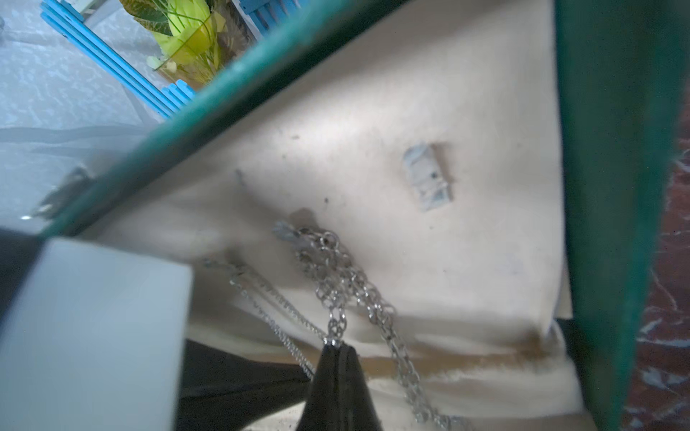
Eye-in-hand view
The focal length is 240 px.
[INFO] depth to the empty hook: 60 millimetres
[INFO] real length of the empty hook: 17 millimetres
